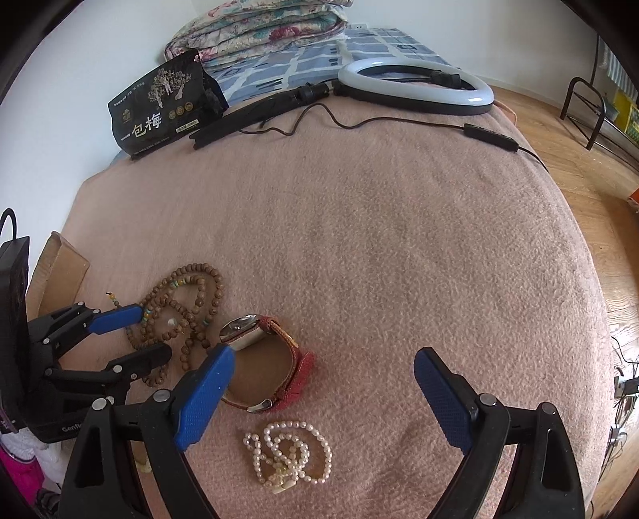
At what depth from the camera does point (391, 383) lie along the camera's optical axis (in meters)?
0.128

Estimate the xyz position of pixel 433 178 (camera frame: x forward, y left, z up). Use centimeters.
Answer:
(18.7, -9.9, 8.7)

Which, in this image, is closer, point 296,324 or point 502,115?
point 296,324

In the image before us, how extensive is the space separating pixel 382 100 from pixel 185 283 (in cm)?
31.0

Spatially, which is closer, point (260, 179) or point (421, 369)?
point (421, 369)

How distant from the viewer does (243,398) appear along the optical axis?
13.8 centimetres

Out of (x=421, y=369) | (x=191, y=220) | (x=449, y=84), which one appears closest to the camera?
(x=421, y=369)

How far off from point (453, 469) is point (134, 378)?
21.2cm

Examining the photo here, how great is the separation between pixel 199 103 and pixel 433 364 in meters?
0.447

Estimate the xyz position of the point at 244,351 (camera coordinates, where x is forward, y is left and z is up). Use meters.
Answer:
(0.151, 0.050, -0.048)

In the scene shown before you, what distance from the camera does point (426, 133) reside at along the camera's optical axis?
218mm

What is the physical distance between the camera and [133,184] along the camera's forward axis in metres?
0.311

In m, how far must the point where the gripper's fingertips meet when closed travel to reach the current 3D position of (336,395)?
0.033

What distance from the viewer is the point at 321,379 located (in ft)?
0.448

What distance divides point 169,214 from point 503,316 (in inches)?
13.02

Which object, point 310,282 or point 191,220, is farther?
point 191,220

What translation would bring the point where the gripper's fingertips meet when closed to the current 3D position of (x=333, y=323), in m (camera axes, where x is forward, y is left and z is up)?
(0.021, -0.006, 0.008)

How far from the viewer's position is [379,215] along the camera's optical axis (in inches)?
7.05

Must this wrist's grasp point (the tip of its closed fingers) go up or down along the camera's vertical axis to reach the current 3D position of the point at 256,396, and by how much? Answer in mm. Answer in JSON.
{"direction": "down", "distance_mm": 38}

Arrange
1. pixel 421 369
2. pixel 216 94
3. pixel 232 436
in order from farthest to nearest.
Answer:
pixel 216 94 → pixel 232 436 → pixel 421 369

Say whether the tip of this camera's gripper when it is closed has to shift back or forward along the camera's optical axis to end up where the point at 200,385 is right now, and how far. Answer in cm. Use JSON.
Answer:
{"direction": "back", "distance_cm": 5.1}

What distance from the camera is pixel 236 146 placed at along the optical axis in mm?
271

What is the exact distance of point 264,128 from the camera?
27.7 cm

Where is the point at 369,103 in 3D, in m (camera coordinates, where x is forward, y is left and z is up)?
(0.263, -0.064, 0.232)

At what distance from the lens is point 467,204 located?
0.169 metres

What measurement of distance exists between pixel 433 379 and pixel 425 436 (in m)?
0.055

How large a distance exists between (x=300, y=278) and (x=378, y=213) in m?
0.077
